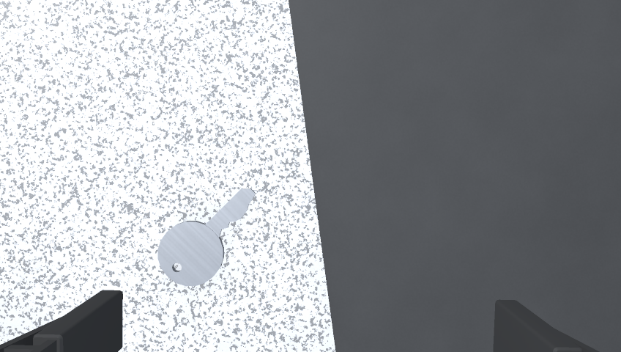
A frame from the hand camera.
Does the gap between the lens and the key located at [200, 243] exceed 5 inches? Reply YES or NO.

YES

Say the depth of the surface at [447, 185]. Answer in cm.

21.7 centimeters

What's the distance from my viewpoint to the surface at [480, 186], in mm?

218 millimeters

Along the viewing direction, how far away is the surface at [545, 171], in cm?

21.9 centimeters

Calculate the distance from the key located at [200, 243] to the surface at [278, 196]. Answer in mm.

39 millimeters

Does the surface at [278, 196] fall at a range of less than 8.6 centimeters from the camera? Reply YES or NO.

NO

